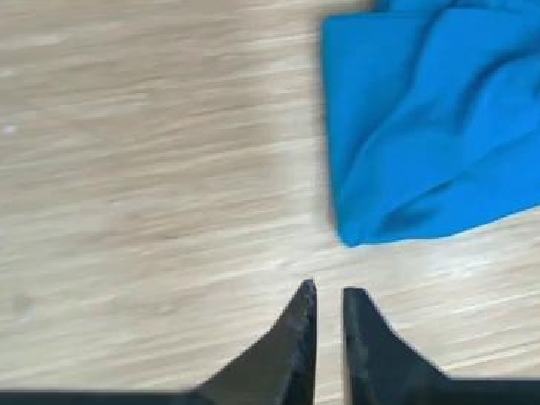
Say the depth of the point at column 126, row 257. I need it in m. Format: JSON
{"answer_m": 0.32}
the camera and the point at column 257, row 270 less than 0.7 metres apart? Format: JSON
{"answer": true}
